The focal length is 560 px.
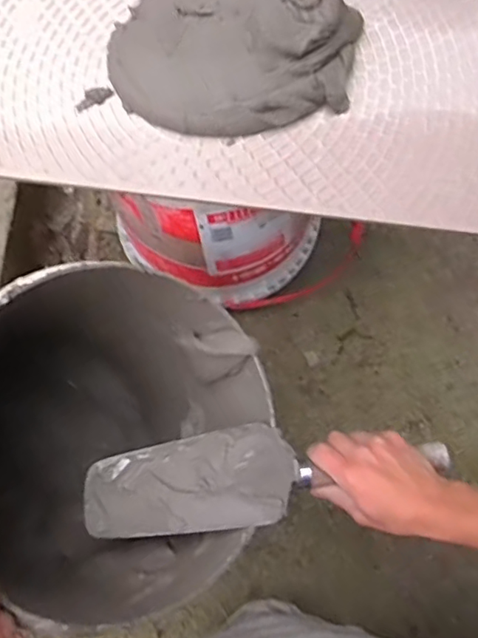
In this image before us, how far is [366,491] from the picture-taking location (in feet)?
1.805

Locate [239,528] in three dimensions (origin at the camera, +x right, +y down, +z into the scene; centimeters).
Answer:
(0.1, 20.1, 54.6)

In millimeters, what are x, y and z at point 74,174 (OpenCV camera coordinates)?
(-168, -148, 568)

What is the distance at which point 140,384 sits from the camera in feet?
2.567

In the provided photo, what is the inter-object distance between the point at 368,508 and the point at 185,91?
1.476 feet

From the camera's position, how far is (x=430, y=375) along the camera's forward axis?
85.5 cm

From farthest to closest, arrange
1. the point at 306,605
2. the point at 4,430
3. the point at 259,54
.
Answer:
the point at 306,605 > the point at 4,430 > the point at 259,54

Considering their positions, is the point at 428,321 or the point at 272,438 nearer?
the point at 272,438

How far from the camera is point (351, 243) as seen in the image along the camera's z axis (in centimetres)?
91.9

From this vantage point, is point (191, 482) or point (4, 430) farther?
point (4, 430)

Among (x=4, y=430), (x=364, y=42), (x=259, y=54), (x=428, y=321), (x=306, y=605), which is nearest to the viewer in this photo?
(x=259, y=54)

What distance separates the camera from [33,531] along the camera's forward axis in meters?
0.723

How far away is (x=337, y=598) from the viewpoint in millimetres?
784

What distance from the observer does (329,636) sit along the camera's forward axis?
0.595 metres

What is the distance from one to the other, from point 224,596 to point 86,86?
679 mm

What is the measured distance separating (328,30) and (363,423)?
1.799 feet

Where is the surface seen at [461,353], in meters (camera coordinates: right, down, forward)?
(0.346, 0.054, 0.861)

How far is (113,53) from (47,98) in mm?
85

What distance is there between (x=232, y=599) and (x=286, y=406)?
10.79 inches

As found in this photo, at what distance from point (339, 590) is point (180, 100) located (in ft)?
2.187

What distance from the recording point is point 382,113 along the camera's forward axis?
0.568 metres

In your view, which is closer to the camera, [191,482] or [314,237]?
[191,482]

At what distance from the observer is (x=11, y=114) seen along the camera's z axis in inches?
23.14
